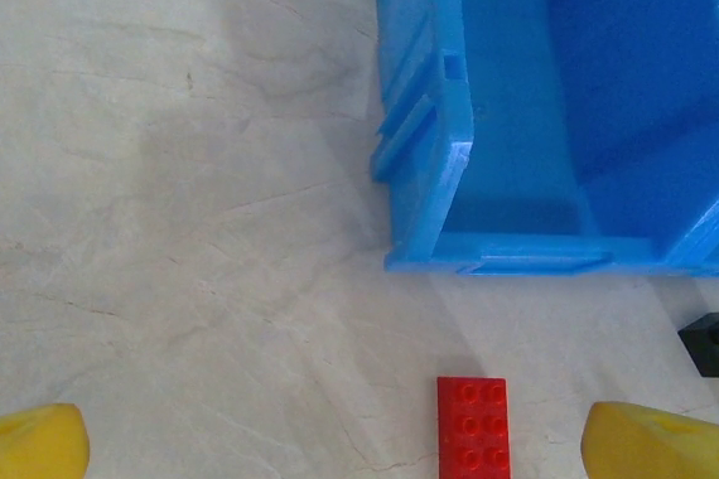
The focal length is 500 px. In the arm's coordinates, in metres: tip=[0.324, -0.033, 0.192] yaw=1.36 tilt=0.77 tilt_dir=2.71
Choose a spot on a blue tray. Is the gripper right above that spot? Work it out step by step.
Blue tray: at (432, 129)
Spot straight below the gripper: (262, 406)
Offset right in the picture: about 0.060 m
Offset up in the picture: about 0.112 m
Picture right, in the arm's axes = (cos(yaw), sin(yaw)) = (cos(1.36), sin(1.36)) = (0.209, 0.978)
Picture up, in the arm's axes = (-sin(yaw), cos(yaw)) = (-0.978, 0.209)
Move = offset right * picture right + offset up * picture up = 0.060 * (0.209, 0.978) + 0.112 * (-0.978, 0.209) = (-0.097, 0.082) m
Goal = tip + move = (0.324, -0.033) + (-0.097, 0.082) = (0.227, 0.049) m
Distance to move = sqrt((-0.097)^2 + 0.082^2) = 0.127 m
Lined up (within 0.02 m)? 0.127 >= 0.02, so no
